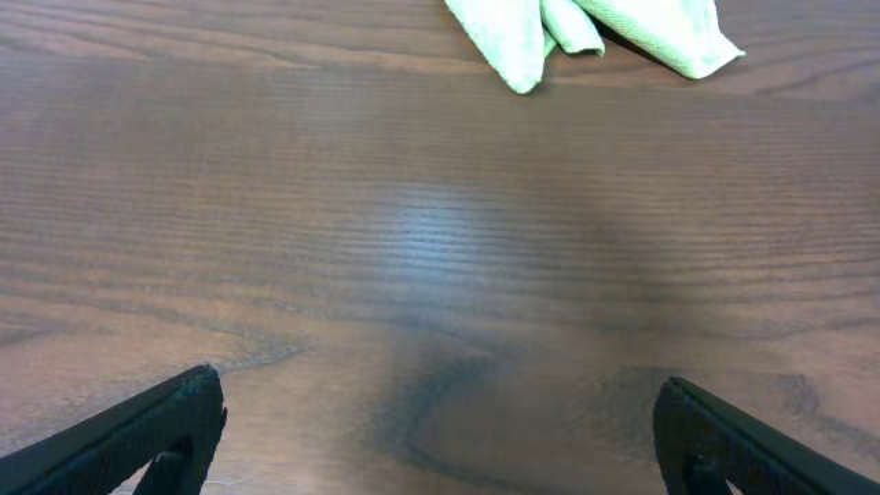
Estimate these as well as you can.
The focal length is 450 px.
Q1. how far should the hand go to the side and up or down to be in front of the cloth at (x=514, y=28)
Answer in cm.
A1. 4.5 to the right; 7.9 up

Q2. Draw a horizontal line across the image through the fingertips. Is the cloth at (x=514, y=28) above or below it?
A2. above

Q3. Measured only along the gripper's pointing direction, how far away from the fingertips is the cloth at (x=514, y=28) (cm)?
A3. 22.1

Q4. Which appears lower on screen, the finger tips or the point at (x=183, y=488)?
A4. the point at (x=183, y=488)

